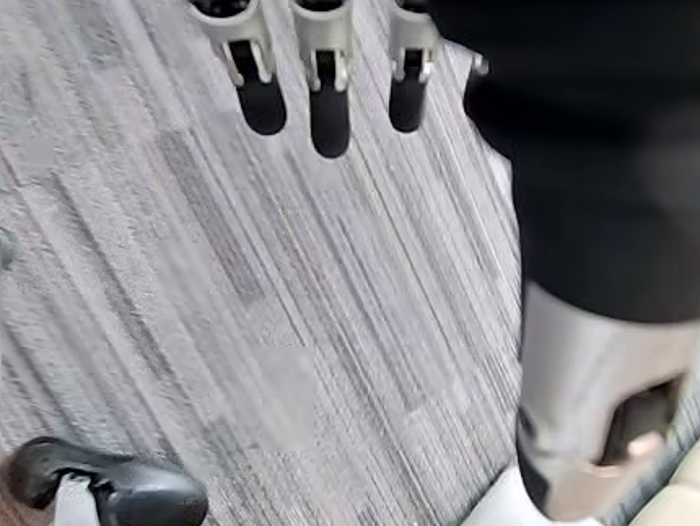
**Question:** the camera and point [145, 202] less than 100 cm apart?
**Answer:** Yes.

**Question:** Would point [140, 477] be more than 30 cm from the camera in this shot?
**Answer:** Yes.

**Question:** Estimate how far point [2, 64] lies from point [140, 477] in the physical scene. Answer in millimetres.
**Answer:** About 442 mm.

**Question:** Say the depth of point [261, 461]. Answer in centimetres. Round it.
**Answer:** About 62 cm.

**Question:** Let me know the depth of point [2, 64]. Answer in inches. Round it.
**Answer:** About 20 in.

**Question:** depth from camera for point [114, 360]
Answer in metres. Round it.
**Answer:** About 0.55 m.

